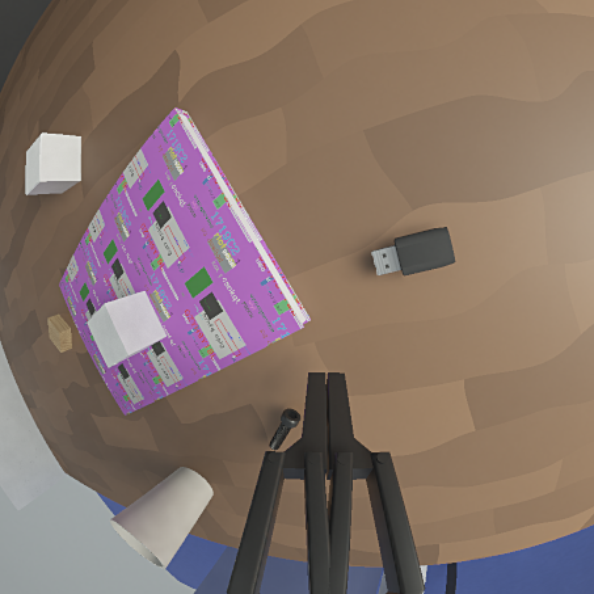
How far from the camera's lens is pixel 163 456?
268 millimetres

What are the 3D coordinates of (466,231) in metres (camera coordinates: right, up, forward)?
(0.081, 0.032, 0.124)

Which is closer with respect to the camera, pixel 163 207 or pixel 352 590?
pixel 163 207

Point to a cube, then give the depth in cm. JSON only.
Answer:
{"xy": [53, 164], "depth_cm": 18.3}

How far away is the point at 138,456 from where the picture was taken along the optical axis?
11.61 inches

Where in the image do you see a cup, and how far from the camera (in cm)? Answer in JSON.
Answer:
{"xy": [164, 515], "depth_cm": 19.0}

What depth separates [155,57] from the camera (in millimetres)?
159

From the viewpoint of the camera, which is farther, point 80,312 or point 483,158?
point 80,312

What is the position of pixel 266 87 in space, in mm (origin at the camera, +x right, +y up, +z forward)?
(-18, 120, 139)

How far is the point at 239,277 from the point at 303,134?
85mm

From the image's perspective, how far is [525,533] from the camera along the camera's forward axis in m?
0.140

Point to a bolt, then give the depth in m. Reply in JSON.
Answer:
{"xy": [286, 424], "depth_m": 0.174}

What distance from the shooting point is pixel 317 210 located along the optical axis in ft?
0.485

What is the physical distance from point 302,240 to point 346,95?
0.272 feet

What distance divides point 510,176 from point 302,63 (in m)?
0.125

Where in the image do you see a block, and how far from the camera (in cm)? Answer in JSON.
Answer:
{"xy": [125, 328], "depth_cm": 16.6}

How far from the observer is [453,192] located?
0.398 feet

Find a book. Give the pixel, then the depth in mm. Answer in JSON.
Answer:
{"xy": [178, 269], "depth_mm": 174}

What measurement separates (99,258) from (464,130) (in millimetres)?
268

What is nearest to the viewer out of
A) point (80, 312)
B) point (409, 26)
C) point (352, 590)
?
point (409, 26)

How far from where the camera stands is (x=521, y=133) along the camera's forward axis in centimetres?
9.9

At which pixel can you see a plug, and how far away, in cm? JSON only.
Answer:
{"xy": [416, 253], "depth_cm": 12.6}

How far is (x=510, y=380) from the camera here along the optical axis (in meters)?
0.129
